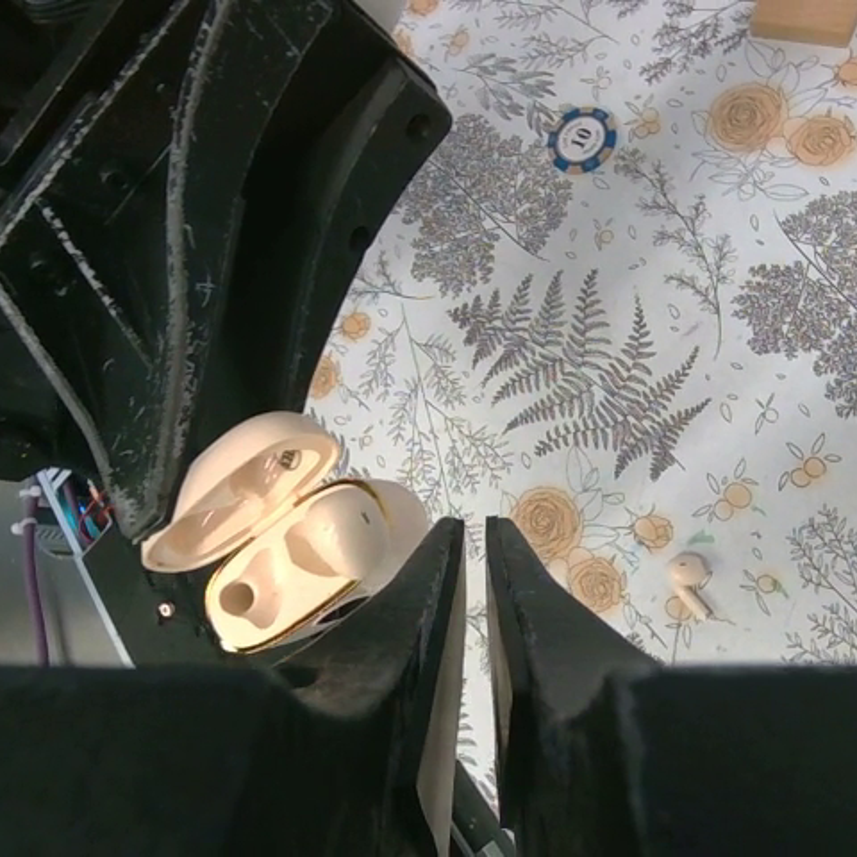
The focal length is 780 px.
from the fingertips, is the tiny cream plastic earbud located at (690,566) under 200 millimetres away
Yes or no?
No.
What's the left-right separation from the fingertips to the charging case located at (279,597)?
Left 4.3 centimetres.
